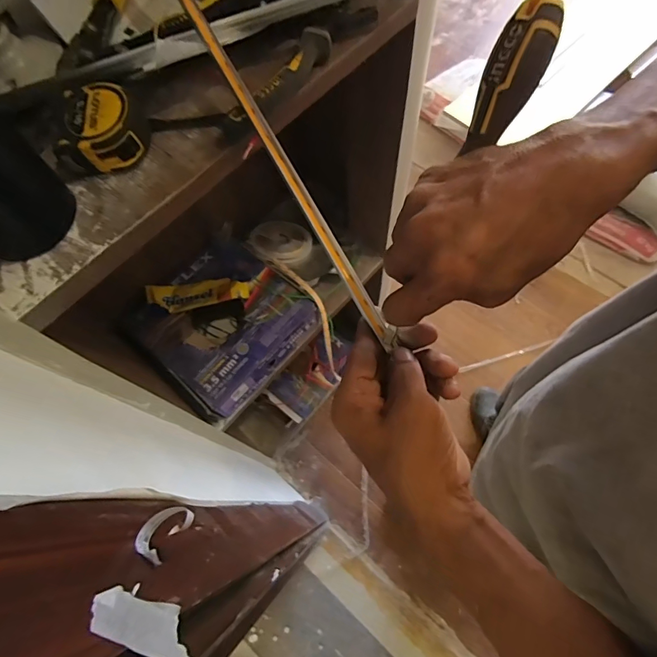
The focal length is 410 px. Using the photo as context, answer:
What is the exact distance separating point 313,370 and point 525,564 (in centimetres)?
100.7

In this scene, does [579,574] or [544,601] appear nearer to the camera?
[544,601]

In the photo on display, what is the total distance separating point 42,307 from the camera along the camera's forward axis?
0.309 m

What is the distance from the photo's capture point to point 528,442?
1.280 ft

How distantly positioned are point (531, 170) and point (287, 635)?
4.170ft

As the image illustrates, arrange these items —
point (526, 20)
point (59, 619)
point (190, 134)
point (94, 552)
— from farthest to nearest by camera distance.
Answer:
point (190, 134)
point (526, 20)
point (94, 552)
point (59, 619)

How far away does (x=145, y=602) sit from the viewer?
153 millimetres

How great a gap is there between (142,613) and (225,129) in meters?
0.331

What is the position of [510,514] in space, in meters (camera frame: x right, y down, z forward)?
(0.188, 0.192, 0.426)

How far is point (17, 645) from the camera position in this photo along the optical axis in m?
0.100

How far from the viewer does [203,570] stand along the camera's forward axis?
0.719ft

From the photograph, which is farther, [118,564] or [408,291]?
[408,291]

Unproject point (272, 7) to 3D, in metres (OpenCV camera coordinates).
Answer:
(-0.048, -0.273, 0.351)

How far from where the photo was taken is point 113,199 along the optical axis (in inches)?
13.36

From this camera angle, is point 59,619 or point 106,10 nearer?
point 59,619

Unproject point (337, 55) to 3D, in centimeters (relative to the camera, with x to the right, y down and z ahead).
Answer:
(0.8, -25.8, 39.1)

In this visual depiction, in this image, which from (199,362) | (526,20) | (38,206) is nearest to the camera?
(526,20)

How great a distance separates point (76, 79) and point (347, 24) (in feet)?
0.805

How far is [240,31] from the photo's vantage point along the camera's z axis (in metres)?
0.359

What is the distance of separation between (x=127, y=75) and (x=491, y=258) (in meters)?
0.361

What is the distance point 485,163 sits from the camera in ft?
0.750

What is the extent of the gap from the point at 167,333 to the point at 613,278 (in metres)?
1.454

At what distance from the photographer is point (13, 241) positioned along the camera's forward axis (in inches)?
12.13
